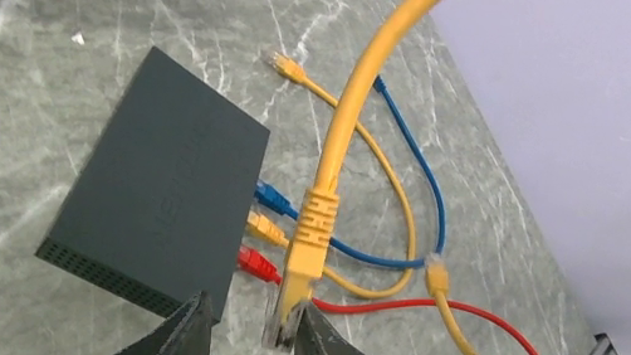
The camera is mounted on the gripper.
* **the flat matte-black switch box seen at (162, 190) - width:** 10 centimeters
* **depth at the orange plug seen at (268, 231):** 33 centimeters
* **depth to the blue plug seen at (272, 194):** 35 centimeters
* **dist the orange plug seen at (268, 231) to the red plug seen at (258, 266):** 3 centimeters
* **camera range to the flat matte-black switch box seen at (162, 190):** 28 centimeters
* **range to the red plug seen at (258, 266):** 32 centimeters
